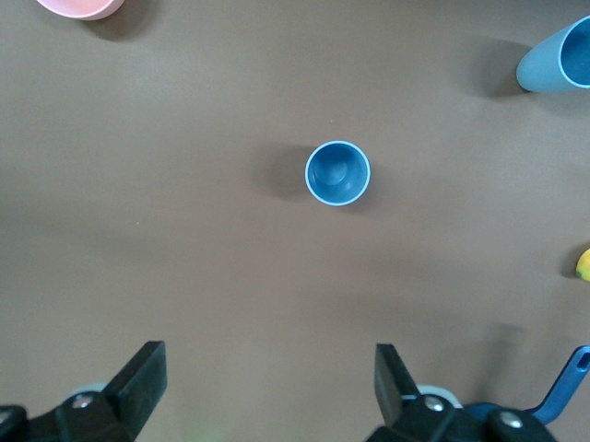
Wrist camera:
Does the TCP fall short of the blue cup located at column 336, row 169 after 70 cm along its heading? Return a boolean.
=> false
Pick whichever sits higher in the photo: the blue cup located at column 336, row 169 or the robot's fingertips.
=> In the photo, the blue cup located at column 336, row 169 appears higher than the robot's fingertips.
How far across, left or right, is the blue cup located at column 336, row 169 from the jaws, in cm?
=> I'd say 7.3 cm to the right.
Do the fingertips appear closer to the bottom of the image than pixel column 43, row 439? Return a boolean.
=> False.
